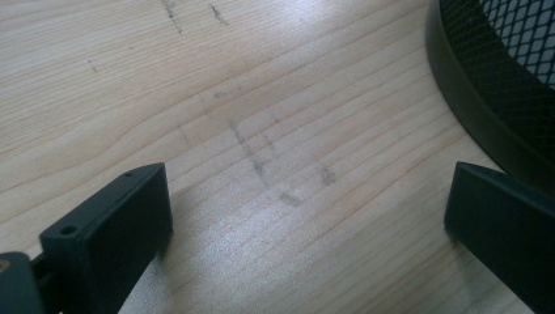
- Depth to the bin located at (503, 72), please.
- 4.3 inches
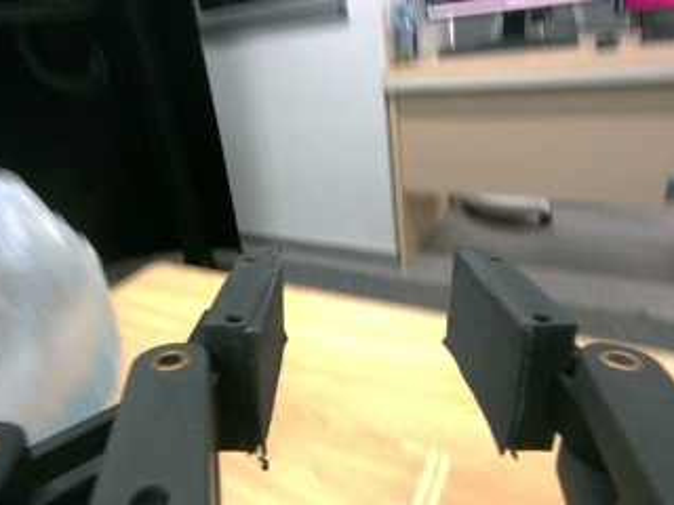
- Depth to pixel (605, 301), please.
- 58.0 inches
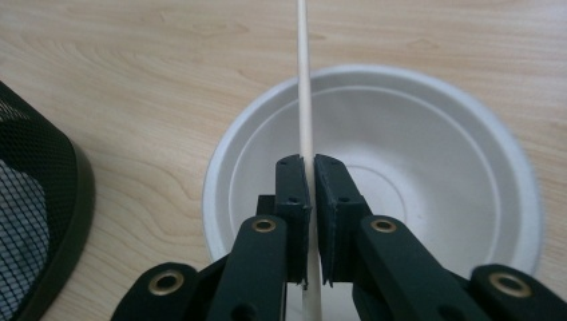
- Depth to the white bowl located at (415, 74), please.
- 5.7 inches
